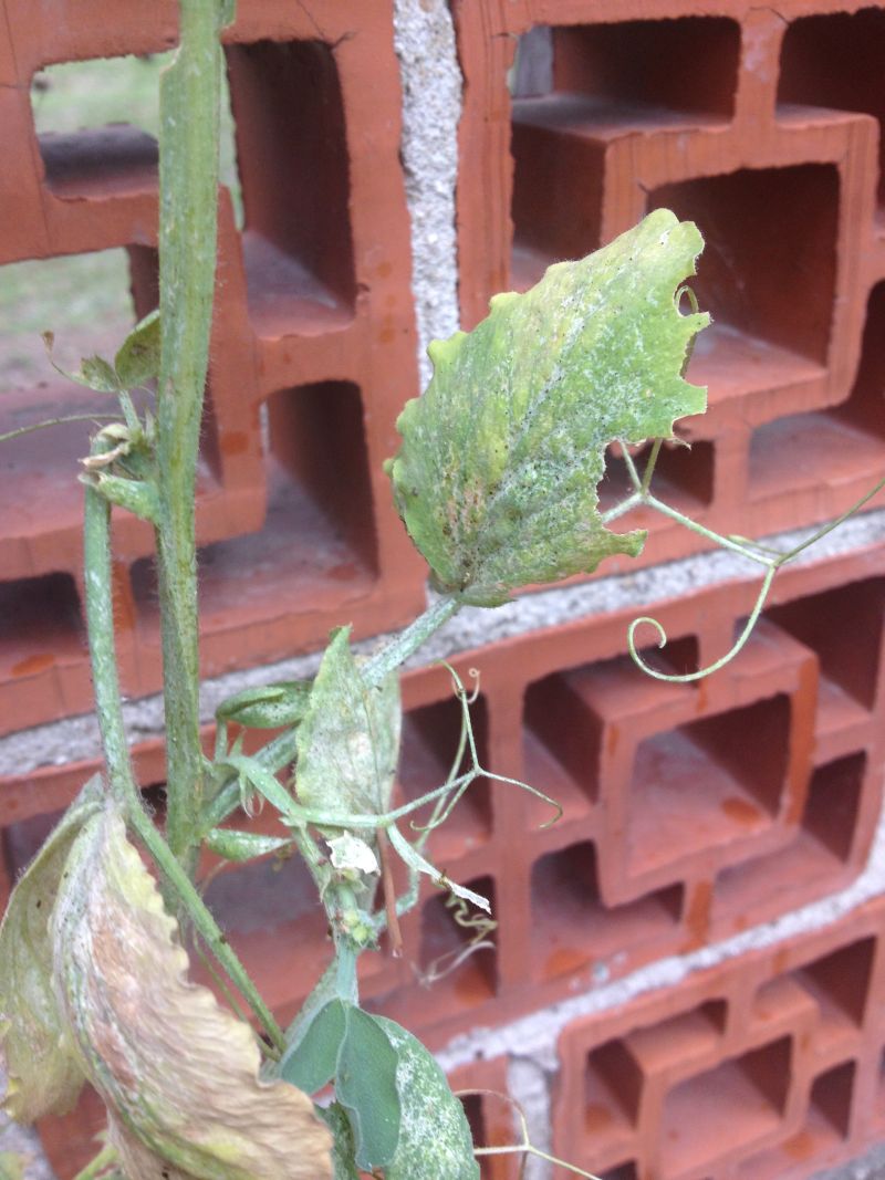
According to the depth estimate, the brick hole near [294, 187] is 0.340 m from the camera.
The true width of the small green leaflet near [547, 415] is 0.034 m.
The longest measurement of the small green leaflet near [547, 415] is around 0.053 m.
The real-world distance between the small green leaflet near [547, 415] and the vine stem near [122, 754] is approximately 0.065 m.
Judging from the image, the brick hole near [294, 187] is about 0.053 m long.
